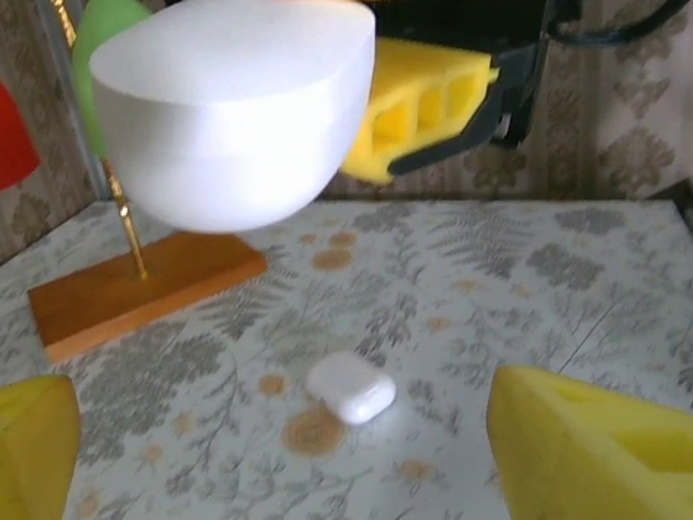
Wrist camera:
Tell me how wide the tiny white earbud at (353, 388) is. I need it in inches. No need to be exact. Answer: 2in
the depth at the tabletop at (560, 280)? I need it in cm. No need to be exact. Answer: 46cm
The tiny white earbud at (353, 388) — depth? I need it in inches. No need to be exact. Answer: 14in
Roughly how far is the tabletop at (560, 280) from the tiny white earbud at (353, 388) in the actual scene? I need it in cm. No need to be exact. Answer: 21cm
